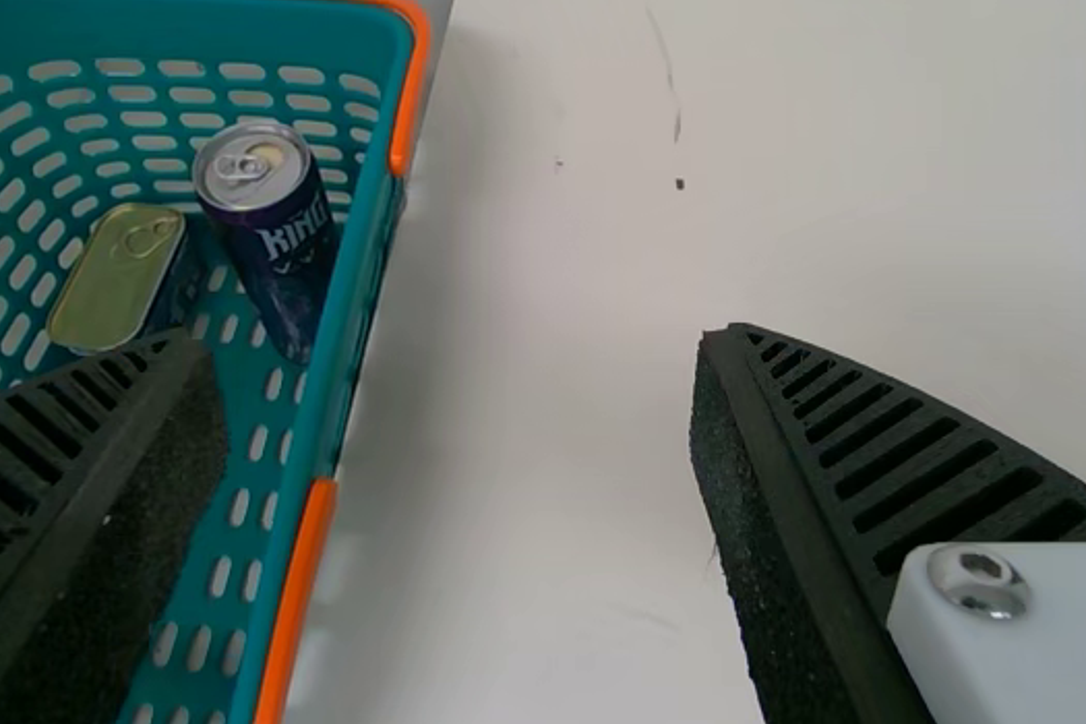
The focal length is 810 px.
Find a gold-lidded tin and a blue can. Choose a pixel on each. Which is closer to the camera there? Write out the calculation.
Gold-lidded tin: pixel (133, 284), depth ≈ 46.8 cm
Blue can: pixel (257, 176), depth ≈ 36.9 cm
Depths: 36.9 < 46.8
Answer: blue can
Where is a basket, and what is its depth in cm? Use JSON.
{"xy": [23, 104], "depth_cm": 44.0}
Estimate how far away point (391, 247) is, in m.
0.37
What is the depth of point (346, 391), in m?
0.31
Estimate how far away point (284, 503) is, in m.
0.24
